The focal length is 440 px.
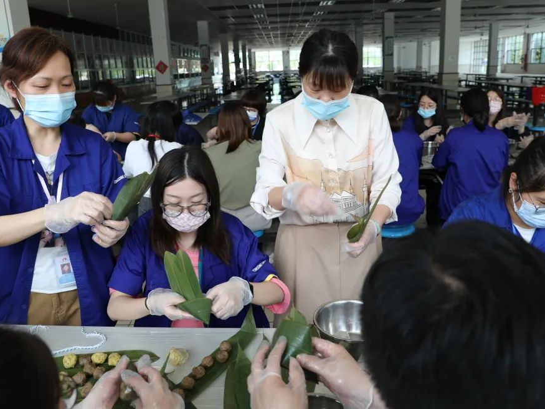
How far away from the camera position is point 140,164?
306cm

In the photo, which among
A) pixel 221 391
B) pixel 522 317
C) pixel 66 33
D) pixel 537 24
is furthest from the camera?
pixel 537 24

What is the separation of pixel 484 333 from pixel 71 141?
52.6 inches

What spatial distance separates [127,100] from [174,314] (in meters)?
16.3

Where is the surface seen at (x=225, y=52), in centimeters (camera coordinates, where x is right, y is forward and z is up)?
(-198, 1878, 646)

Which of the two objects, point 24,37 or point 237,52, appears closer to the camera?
point 24,37

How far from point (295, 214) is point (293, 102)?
40cm

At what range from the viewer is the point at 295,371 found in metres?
0.79

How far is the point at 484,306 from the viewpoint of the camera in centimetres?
48

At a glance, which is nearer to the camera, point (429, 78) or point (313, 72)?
point (313, 72)

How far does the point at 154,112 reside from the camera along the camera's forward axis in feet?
10.6

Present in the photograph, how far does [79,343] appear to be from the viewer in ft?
4.20

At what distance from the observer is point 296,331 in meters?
0.93

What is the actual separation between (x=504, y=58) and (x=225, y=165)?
3364cm

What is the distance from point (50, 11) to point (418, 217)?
1315 centimetres

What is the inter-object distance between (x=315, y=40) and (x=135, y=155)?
78.2 inches

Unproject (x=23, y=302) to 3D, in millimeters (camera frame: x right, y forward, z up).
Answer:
(-767, 1368, -301)

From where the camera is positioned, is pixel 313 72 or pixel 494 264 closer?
pixel 494 264

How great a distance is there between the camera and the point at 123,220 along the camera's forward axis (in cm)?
134

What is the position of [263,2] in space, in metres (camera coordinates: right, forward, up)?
(-0.25, 12.02, 5.49)

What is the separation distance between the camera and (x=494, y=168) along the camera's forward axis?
3054 mm

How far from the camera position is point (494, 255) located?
0.51 meters

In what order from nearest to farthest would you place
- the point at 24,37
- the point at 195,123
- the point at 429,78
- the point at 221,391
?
1. the point at 221,391
2. the point at 24,37
3. the point at 195,123
4. the point at 429,78
